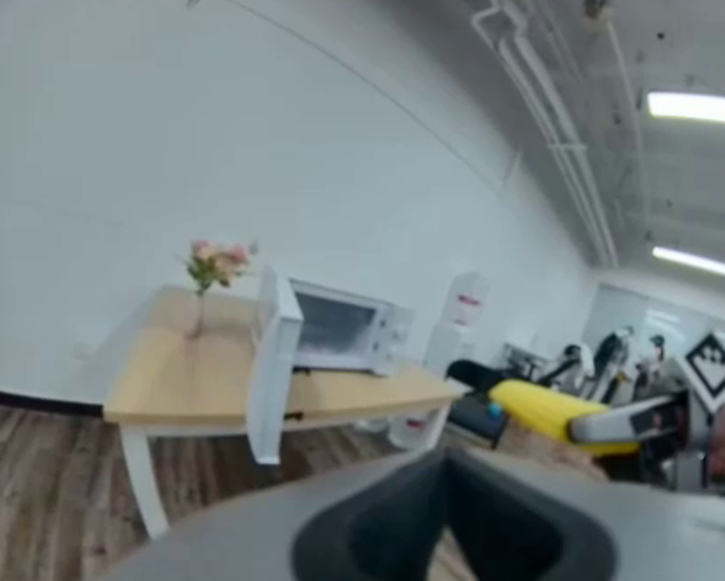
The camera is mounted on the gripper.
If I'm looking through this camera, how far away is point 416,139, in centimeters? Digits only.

172.5

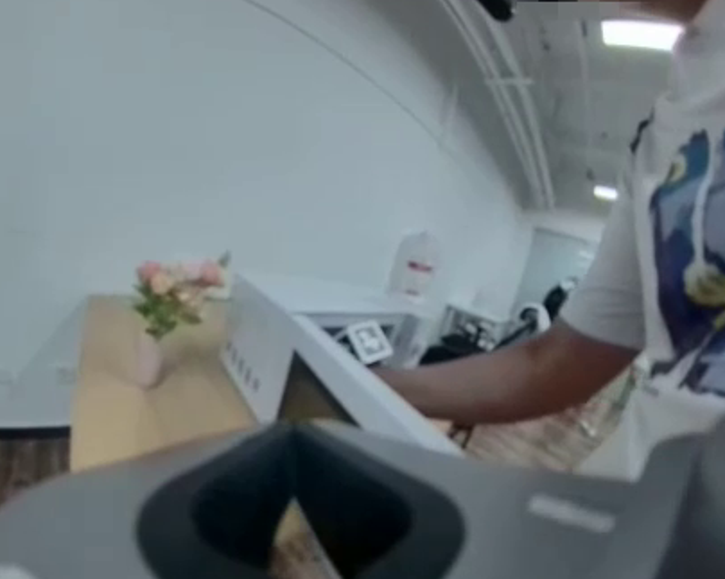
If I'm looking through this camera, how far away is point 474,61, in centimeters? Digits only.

243.7

